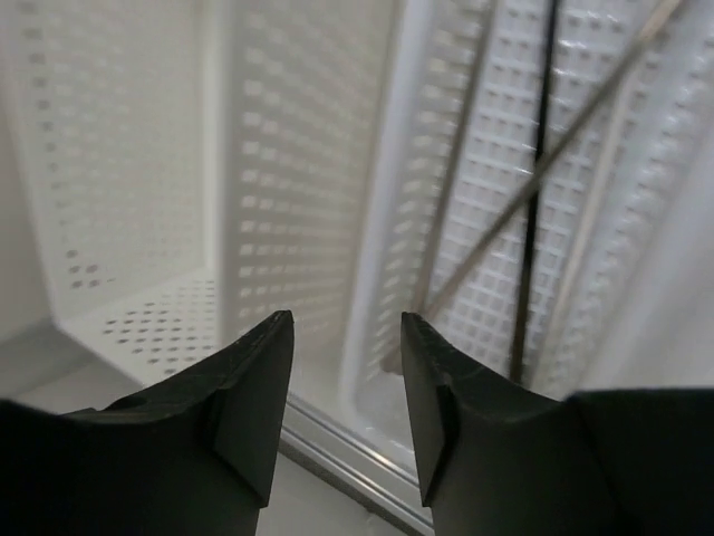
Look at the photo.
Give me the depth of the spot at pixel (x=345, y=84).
Roughly 16.7 cm.

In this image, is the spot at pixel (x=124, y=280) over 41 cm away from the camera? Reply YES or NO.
NO.

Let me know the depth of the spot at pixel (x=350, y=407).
Roughly 22.6 cm.

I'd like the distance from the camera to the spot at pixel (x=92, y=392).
Roughly 47.1 cm.

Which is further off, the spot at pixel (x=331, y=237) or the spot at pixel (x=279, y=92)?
The spot at pixel (x=331, y=237).

